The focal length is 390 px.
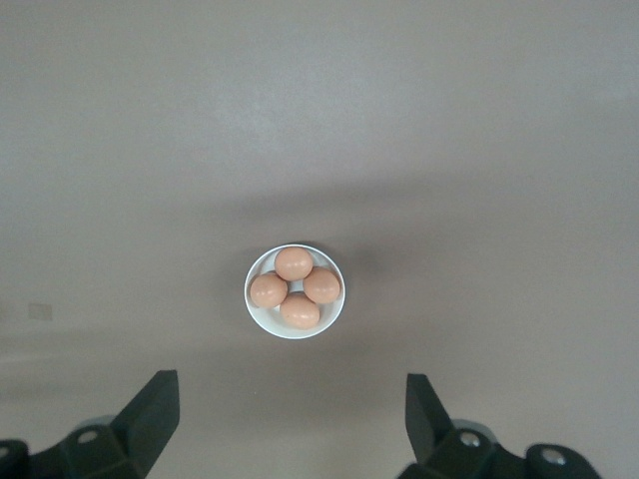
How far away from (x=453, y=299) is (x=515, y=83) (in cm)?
27.8

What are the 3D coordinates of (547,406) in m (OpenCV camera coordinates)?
(0.323, 0.238, 0.548)

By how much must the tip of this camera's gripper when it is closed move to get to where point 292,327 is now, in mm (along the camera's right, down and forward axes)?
(-27, 48, 318)

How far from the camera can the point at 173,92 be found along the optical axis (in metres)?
0.449

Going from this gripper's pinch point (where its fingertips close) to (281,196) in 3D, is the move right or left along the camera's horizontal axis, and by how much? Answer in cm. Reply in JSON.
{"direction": "left", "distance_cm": 4.0}

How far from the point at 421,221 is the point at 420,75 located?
6.86 inches

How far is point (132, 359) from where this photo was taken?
1.705ft

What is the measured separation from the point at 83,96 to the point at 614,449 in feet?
2.835

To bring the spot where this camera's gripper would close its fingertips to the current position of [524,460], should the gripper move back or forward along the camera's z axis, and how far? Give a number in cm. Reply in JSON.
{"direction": "back", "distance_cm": 6.3}

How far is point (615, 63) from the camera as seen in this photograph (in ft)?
1.494

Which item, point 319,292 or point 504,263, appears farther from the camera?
point 504,263

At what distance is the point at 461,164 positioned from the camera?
476 millimetres

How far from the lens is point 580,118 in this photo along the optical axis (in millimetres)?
468

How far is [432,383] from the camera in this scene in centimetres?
53.5

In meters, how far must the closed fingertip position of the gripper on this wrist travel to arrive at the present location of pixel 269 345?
0.370

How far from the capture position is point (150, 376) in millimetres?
525

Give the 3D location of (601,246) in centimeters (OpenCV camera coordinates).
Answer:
(36.8, 0.8, 50.3)

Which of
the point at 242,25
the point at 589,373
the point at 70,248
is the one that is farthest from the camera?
the point at 589,373

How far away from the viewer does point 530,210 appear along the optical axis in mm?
490

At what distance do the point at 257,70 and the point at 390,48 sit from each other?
0.516 feet

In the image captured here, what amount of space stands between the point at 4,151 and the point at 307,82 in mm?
371

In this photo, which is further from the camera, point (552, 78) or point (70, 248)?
point (70, 248)

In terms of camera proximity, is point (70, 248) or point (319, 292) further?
point (70, 248)

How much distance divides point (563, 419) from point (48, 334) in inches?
28.64

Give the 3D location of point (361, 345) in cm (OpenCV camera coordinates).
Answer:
(5.4, 14.2, 52.2)

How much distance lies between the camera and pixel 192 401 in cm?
53.4

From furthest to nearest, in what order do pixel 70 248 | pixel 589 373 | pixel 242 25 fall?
pixel 589 373, pixel 70 248, pixel 242 25
